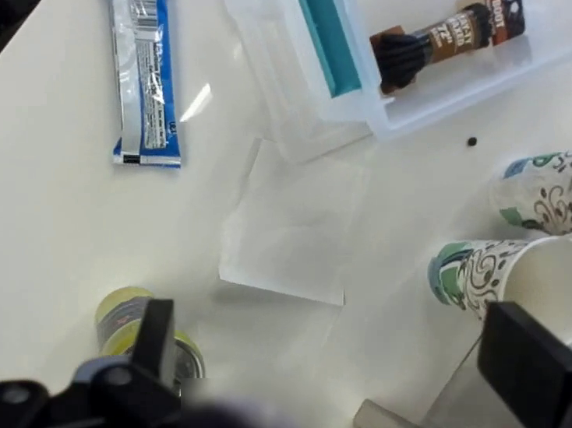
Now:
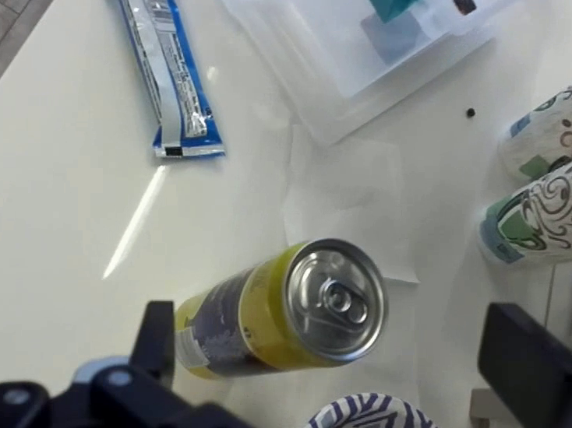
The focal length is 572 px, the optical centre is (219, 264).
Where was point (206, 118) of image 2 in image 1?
[168, 132]
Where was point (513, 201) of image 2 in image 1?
[458, 255]
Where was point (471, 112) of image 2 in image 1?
[472, 141]
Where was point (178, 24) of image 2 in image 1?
[165, 28]
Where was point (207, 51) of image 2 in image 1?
[191, 55]
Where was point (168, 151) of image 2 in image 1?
[126, 158]
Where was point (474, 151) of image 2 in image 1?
[460, 183]
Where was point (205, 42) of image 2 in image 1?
[191, 45]
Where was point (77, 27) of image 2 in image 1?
[64, 24]
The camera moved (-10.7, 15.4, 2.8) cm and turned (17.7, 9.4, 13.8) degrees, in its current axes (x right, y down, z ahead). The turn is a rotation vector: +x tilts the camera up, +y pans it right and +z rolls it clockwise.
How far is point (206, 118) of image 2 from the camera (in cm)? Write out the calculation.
In image 1: (168, 132)
Lens distortion: small
Without the rotation = (168, 132) rotated by (-17.7, -9.4, -13.8) degrees = (64, 336)
Shift in y = 336 - 118 = 218 px
Pixels from centre = 336 - 264 = 72 px
Depth = (focal length · move down - pixels from centre · move ahead) / shift = (572 · 15.4 - 72 · 2.8) / 218 = (8808.8 - 201.6) / 218 = 8607.2 / 218 = 39.5 cm
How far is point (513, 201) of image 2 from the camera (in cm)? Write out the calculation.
In image 1: (458, 255)
Lens distortion: small
Without the rotation = (458, 255) rotated by (-17.7, -9.4, -13.8) degrees = (372, 385)
Shift in y = 385 - 201 = 184 px
Pixels from centre = 385 - 264 = 121 px
Depth = (focal length · move down - pixels from centre · move ahead) / shift = (572 · 15.4 - 121 · 2.8) / 184 = (8808.8 - 338.8) / 184 = 8470 / 184 = 46.0 cm
